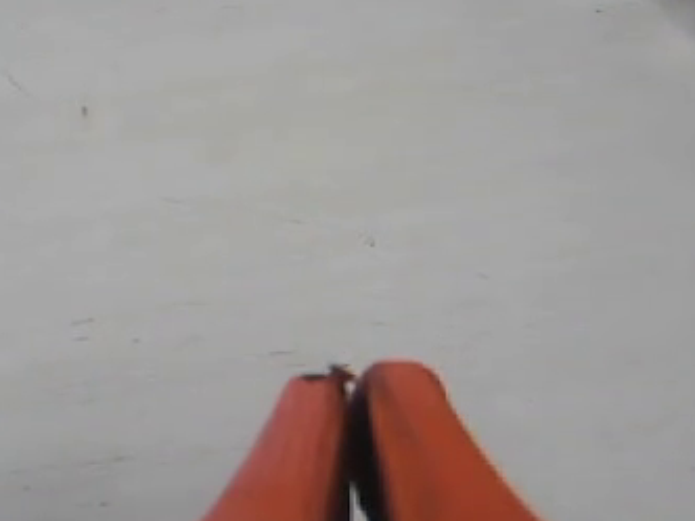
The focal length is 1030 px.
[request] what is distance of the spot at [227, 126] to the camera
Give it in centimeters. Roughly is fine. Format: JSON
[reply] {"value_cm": 48}
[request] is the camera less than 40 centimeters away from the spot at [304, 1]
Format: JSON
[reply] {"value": false}
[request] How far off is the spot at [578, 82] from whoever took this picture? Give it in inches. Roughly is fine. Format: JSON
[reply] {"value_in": 19}
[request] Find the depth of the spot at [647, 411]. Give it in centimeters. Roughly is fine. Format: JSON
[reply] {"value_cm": 34}
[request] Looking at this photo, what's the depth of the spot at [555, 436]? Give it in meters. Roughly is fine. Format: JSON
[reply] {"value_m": 0.33}
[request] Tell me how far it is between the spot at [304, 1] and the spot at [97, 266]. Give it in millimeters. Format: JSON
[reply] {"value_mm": 232}
